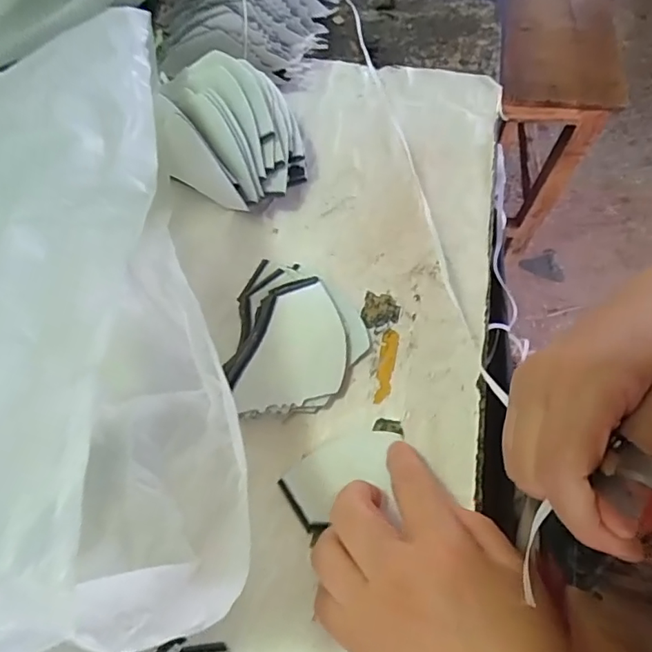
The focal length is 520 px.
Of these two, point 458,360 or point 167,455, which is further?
point 458,360

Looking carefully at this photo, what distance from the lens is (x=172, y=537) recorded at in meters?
0.196

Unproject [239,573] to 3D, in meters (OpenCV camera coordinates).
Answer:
(-0.031, 0.089, 0.185)

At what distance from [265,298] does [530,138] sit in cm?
95.1

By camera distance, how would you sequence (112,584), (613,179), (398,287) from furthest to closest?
1. (613,179)
2. (398,287)
3. (112,584)

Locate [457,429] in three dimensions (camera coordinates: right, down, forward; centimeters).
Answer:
(7.8, 6.2, 31.3)

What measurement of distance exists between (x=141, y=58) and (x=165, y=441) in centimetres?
20.3

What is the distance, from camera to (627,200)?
4.253ft

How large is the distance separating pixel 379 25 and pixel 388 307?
266mm

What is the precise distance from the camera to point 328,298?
0.336m

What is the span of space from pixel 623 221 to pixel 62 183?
1348 millimetres

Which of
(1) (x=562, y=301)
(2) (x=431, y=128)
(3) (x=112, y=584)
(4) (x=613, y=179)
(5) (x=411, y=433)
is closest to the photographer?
(3) (x=112, y=584)

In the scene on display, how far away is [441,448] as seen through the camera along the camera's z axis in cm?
30.9

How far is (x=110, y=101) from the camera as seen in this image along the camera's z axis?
24.6 cm

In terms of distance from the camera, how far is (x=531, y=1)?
81.1 cm

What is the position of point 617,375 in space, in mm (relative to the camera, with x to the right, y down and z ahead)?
(112, 19, 202)

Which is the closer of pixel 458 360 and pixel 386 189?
pixel 458 360

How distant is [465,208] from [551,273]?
37.18 inches

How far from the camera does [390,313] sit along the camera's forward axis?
34.5cm

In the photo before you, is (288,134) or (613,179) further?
(613,179)

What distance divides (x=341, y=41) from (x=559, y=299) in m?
0.901

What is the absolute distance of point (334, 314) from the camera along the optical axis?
0.333 meters

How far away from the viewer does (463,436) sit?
0.312 meters
